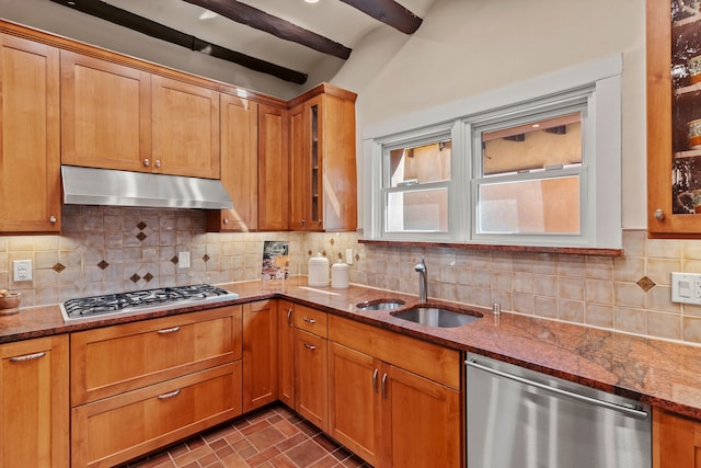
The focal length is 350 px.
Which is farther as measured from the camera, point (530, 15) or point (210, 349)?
point (210, 349)

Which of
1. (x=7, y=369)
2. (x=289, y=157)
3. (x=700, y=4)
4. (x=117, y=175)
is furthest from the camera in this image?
(x=289, y=157)

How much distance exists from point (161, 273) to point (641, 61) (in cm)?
307

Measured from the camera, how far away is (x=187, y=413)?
218 cm

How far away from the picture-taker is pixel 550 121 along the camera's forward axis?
6.13 feet

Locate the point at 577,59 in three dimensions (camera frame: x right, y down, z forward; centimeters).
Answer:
(108, -83, 168)

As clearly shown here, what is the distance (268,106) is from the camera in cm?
287

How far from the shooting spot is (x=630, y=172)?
60.7 inches

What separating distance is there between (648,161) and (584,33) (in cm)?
77

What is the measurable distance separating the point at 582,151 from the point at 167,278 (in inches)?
110

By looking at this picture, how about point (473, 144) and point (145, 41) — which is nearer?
point (473, 144)

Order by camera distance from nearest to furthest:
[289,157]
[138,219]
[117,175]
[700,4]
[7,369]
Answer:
[700,4]
[7,369]
[117,175]
[138,219]
[289,157]

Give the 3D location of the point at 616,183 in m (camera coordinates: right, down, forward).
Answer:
(1.18, -0.22, 1.57)

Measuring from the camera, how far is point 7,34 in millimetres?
1821

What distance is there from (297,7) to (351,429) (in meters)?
2.68

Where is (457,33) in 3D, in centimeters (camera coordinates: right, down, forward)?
(65, -122, 214)

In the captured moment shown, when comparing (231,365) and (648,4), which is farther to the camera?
(231,365)

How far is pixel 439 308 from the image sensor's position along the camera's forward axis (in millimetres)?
2166

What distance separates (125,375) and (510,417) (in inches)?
77.4

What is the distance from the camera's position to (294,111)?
9.57 feet

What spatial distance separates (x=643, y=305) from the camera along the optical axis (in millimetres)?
1538

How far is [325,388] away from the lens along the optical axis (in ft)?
7.15

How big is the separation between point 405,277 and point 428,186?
655mm
